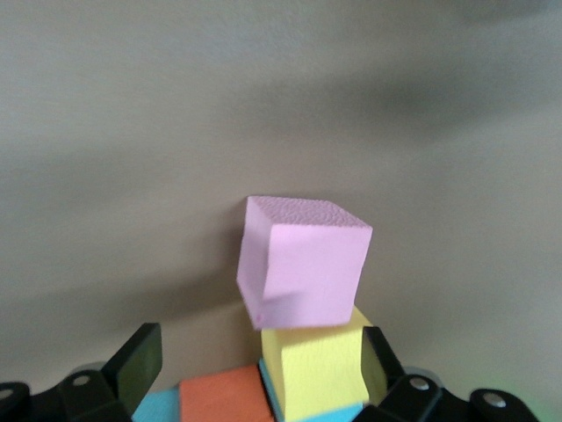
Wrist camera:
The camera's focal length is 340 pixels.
<question>Measure the sideways offset of the orange block at x=231, y=396 from the jaws. (in mm) Roughly is fine.</question>
<answer>28 mm to the left to line up with the orange block at x=231, y=396.</answer>
<question>In the end effector's frame, what displacement reaches the pink block at x=305, y=246? (in mm) Roughly is fine.</question>
<answer>22 mm to the right, 44 mm up and 20 mm forward, relative to the hand.</answer>
<question>How far left or right of the fingertips is the yellow block at x=313, y=364? (in mm) Roughly is fine.</question>
<answer>Something like 28 mm to the right.</answer>
<question>Would the hand remain short of the yellow block at x=313, y=364 following a 90 mm forward move along its axis?</question>
<answer>nope</answer>
<question>Camera-to-orange block at x=231, y=396 range? (in mm) Roughly is fine.</question>
<answer>That's 247 mm.</answer>
